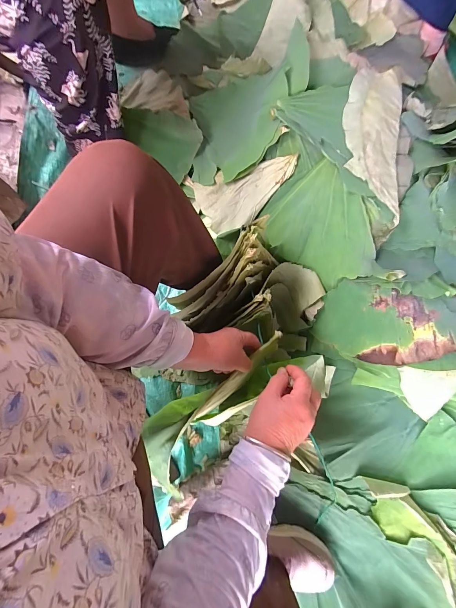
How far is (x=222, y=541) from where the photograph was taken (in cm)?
26.1

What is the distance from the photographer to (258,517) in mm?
283

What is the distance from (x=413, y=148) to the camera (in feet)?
2.29

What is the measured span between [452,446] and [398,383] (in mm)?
140

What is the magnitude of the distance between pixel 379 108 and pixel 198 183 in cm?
41.7

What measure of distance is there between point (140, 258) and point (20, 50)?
0.38 metres

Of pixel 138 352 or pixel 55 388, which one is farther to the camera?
pixel 138 352

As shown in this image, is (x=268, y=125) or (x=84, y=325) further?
(x=268, y=125)

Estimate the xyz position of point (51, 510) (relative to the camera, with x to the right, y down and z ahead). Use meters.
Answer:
(-0.090, 0.105, 0.151)

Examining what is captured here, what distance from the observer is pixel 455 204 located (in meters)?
0.70

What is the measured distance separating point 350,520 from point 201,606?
43.8cm

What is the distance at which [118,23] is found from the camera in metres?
0.84

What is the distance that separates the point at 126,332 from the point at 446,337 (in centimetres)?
57.2

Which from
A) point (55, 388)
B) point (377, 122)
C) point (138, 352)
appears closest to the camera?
point (55, 388)

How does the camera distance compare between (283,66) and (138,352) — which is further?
(283,66)

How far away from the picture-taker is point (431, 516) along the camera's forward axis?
511 millimetres

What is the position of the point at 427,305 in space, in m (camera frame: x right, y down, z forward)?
(0.388, 0.003, 0.578)

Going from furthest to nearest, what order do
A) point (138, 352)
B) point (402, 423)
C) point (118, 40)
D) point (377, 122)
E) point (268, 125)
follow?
point (118, 40) > point (268, 125) > point (377, 122) > point (402, 423) > point (138, 352)

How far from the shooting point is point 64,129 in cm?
65.6

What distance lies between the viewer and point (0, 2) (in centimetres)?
39.9

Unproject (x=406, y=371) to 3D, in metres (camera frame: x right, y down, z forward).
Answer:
(0.331, 0.125, 0.550)

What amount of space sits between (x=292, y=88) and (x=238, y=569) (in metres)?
0.82

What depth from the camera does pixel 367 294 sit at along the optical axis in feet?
1.93
